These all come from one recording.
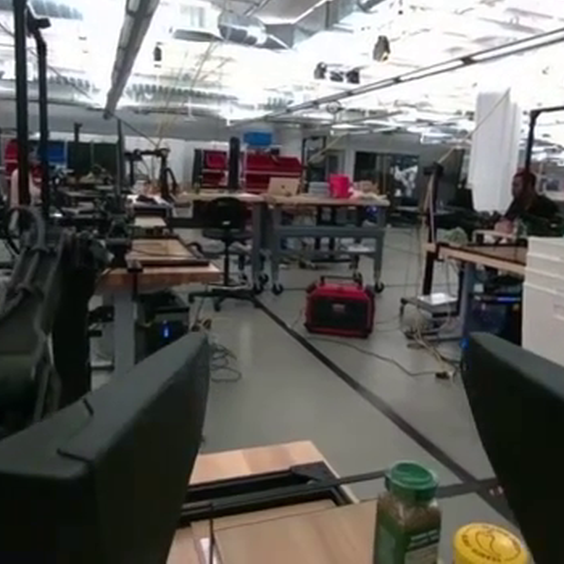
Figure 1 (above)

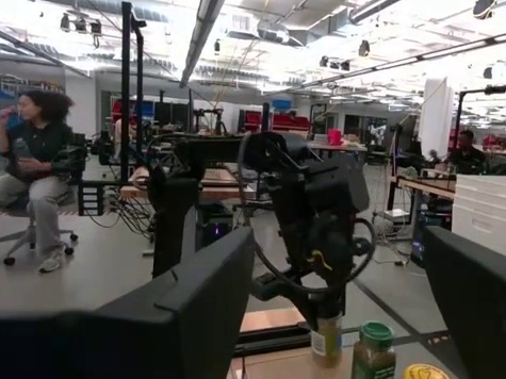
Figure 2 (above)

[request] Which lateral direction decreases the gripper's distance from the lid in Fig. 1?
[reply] Right
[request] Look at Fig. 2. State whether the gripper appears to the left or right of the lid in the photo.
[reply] Left
